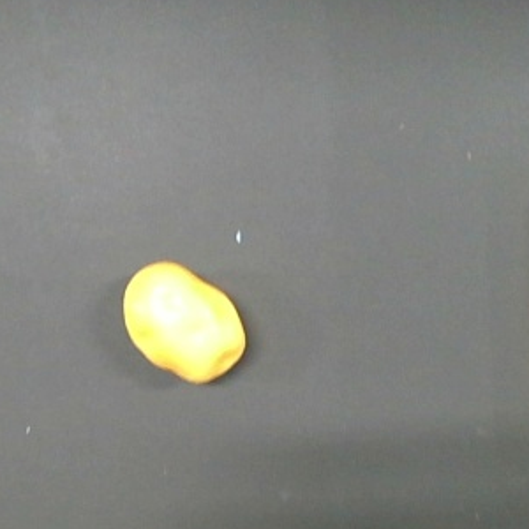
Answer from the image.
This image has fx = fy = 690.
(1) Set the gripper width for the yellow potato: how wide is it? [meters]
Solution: 0.092 m.
